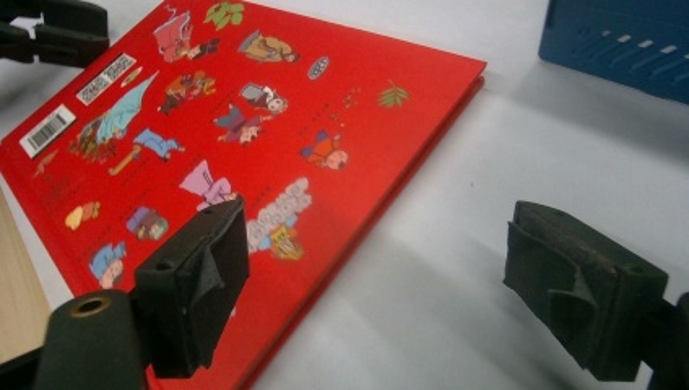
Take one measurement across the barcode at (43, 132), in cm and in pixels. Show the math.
Real size ≈ 3.6 cm
Endpoints: (24, 150), (69, 111)
Size in pixels = √((69 − 24)² + (150 − 111)²) = 60 px
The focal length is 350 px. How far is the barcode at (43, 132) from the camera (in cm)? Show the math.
Depth = focal length × real size / size in pixels = 350 × 3.6 / 60 = 21.0 cm
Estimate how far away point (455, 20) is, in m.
0.18
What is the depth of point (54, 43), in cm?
23.3
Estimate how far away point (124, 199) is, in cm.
17.4
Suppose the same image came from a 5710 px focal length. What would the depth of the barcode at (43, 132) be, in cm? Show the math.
Depth = focal length × real size / size in pixels = 5710 × 3.6 / 60 = 342.6 cm
